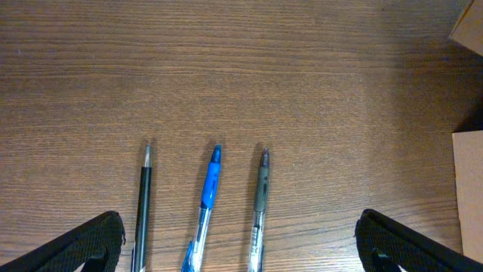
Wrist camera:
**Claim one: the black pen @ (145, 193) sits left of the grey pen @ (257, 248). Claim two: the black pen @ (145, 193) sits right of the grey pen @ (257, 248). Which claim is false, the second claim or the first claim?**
The second claim

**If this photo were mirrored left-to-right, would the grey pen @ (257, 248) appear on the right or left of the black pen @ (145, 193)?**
Left

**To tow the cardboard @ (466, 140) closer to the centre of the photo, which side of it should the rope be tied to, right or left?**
Left

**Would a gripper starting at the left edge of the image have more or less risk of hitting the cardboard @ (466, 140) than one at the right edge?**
Less

